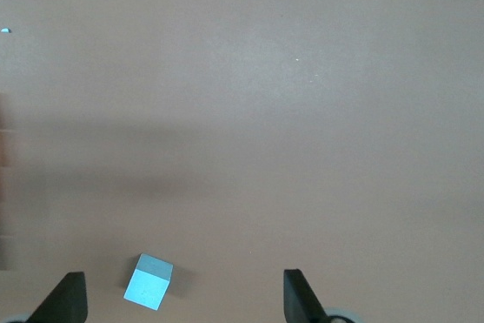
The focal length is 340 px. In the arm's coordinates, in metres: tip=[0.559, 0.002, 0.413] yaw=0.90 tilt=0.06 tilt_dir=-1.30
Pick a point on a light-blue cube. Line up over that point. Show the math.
Light-blue cube: at (150, 279)
Spot straight below the gripper: (207, 147)
Gap right in the picture ≈ -0.094 m
Gap up in the picture ≈ -0.211 m
Picture right, in the arm's axes = (cos(yaw), sin(yaw)) = (cos(0.90), sin(0.90)) = (0.622, 0.783)
Picture up, in the arm's axes = (-sin(yaw), cos(yaw)) = (-0.783, 0.622)
Move = gap right · picture right + gap up · picture up = -0.094 · (0.622, 0.783) + (-0.211) · (-0.783, 0.622) = (0.107, -0.205) m
New position = tip + move = (0.559, 0.002) + (0.107, -0.205) = (0.666, -0.203) m
Length of the move = √(0.107² + (-0.205)²) = 0.231 m
Lined up before moving (within 0.02 m)? 0.231 ≥ 0.02, so no
